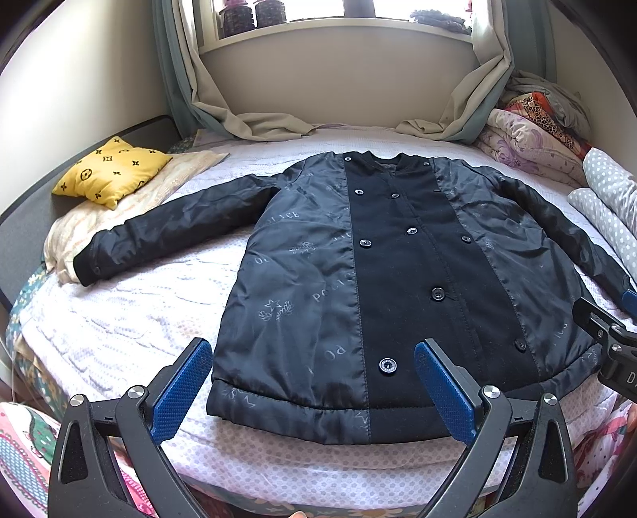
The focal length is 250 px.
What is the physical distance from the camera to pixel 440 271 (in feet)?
0.827

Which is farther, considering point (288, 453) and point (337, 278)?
point (337, 278)

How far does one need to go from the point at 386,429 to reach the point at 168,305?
0.277m

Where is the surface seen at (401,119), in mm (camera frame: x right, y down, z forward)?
(421, -703, 928)

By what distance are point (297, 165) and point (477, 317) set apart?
0.462m

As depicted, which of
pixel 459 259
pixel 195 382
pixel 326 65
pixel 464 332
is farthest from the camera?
pixel 326 65

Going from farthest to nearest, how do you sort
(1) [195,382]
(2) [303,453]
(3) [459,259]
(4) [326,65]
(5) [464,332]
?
(4) [326,65]
(3) [459,259]
(5) [464,332]
(2) [303,453]
(1) [195,382]

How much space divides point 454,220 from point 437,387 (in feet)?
1.080

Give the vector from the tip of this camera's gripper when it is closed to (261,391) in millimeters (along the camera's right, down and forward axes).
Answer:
(-37, 58, 39)

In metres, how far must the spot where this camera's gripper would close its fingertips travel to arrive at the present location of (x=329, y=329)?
0.095

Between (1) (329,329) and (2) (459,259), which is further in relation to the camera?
(2) (459,259)

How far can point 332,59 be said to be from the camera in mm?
772

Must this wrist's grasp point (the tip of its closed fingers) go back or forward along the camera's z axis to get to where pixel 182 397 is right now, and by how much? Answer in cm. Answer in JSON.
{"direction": "back", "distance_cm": 5.3}

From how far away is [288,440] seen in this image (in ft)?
0.525

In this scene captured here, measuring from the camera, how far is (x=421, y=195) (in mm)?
402

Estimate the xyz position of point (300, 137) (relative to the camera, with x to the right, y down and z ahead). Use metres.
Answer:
(-0.040, -0.508, 0.841)

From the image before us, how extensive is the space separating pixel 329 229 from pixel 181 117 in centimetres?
119.5

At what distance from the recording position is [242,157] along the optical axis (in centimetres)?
75.5

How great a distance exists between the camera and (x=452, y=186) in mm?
388

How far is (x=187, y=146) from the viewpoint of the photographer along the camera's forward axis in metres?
1.006

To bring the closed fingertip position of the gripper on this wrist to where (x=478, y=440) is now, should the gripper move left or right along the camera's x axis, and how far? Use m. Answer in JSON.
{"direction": "right", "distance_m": 0.047}

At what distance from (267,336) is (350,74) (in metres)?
1.121

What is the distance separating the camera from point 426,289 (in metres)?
0.237

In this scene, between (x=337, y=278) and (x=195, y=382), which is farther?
(x=337, y=278)

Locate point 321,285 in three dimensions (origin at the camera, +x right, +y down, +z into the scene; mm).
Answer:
(11, 17, 265)

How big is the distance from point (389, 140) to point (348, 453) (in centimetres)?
92.7

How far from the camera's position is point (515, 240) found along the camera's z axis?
25.9 cm
